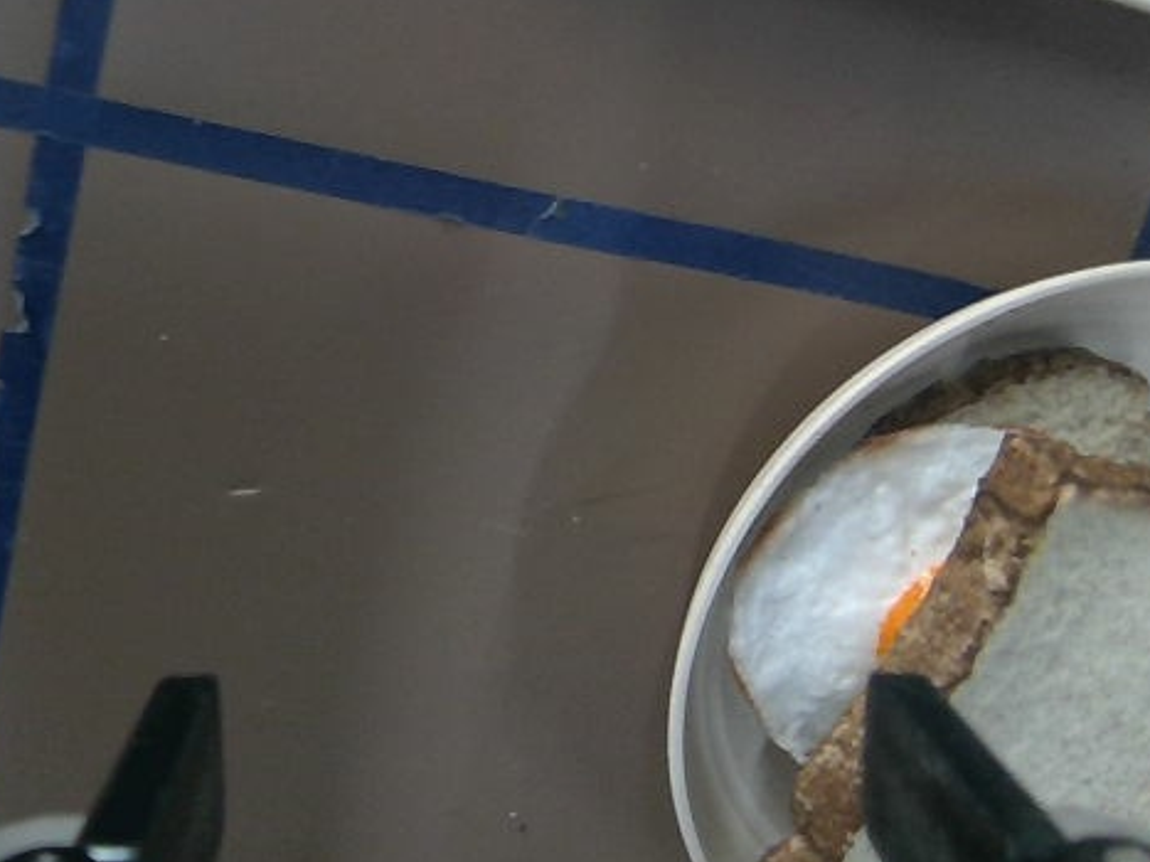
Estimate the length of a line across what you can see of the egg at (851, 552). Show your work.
True size ≈ 6.7 cm
Endpoints: (752, 697), (937, 427)
Apparent size = sqrt((937 - 752)^2 + (697 - 427)^2) = 327 px
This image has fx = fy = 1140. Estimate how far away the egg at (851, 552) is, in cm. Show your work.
Depth = focal length * true size / apparent size = 1140 * 6.7 / 327 = 23.4 cm
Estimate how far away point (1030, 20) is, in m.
0.232
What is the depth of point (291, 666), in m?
0.250
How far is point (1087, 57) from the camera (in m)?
0.236
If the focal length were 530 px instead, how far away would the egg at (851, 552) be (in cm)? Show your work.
Depth = focal length * true size / apparent size = 530 * 6.7 / 327 = 10.9 cm
